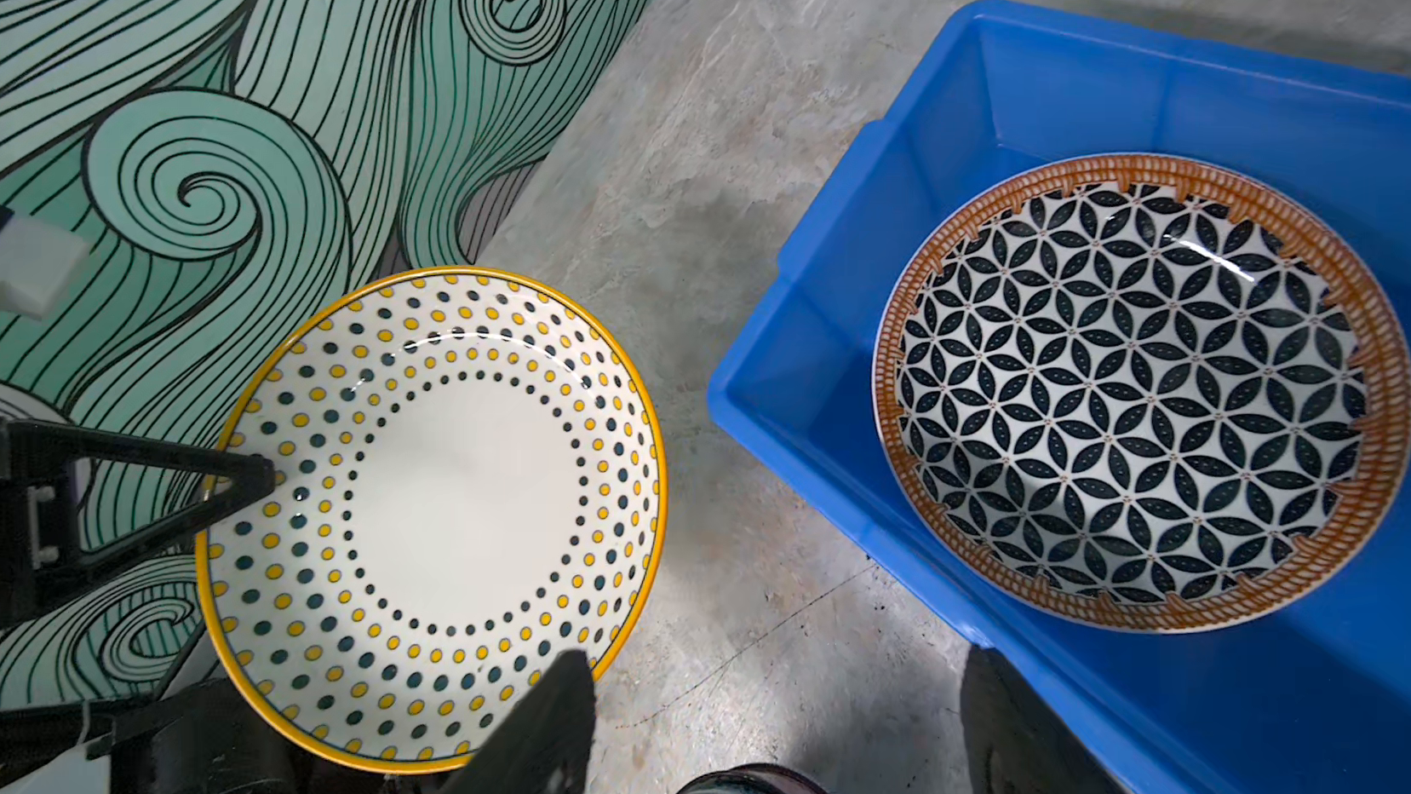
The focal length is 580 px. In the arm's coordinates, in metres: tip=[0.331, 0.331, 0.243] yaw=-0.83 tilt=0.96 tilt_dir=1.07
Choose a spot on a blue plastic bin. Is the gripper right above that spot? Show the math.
Blue plastic bin: at (1083, 89)
Going straight down, the gripper lands at: (963, 645)
Gap right in the picture ≈ 0.099 m
Gap up in the picture ≈ 0.233 m
Picture right, in the arm's axes = (cos(yaw), sin(yaw)) = (cos(-0.83), sin(-0.83)) = (0.675, -0.738)
Picture up, in the arm's axes = (-sin(yaw), cos(yaw)) = (0.738, 0.675)
Move = gap right × picture right + gap up × picture up = 0.099 × (0.675, -0.738) + 0.233 × (0.738, 0.675) = (0.239, 0.084) m
New position = tip + move = (0.331, 0.331) + (0.239, 0.084) = (0.570, 0.415) m
Length of the move = √(0.239² + 0.084²) = 0.253 m
Lined up (within 0.02 m)? 0.253 ≥ 0.02, so no
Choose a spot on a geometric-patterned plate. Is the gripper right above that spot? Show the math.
Geometric-patterned plate: at (1140, 388)
Going straight down, the gripper lands at: (963, 645)
Gap right in the picture ≈ 0.099 m
Gap up in the picture ≈ 0.103 m
Picture right, in the arm's axes = (cos(yaw), sin(yaw)) = (cos(-0.83), sin(-0.83)) = (0.675, -0.738)
Picture up, in the arm's axes = (-sin(yaw), cos(yaw)) = (0.738, 0.675)
Move = gap right × picture right + gap up × picture up = 0.099 × (0.675, -0.738) + 0.103 × (0.738, 0.675) = (0.143, -0.004) m
New position = tip + move = (0.331, 0.331) + (0.143, -0.004) = (0.474, 0.327) m
Length of the move = √(0.143² + (-0.004)²) = 0.143 m
Lined up (within 0.02 m)? 0.143 ≥ 0.02, so no
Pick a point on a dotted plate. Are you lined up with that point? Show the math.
Dotted plate: at (455, 495)
Going straight down, the gripper lands at: (963, 645)
Gap right in the picture ≈ -0.219 m
Gap up in the picture ≈ 0.065 m
Picture right, in the arm's axes = (cos(yaw), sin(yaw)) = (cos(-0.83), sin(-0.83)) = (0.675, -0.738)
Picture up, in the arm's axes = (-sin(yaw), cos(yaw)) = (0.738, 0.675)
Move = gap right × picture right + gap up × picture up = -0.219 × (0.675, -0.738) + 0.065 × (0.738, 0.675) = (-0.100, 0.205) m
New position = tip + move = (0.331, 0.331) + (-0.100, 0.205) = (0.231, 0.536) m
Length of the move = √((-0.100)² + 0.205²) = 0.228 m
Lined up (within 0.02 m)? 0.228 ≥ 0.02, so no
